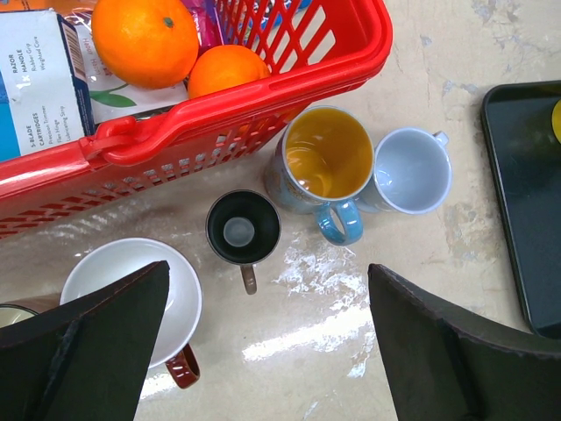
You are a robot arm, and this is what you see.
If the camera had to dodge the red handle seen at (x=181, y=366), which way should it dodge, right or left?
Right
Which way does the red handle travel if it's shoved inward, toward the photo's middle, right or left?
Right
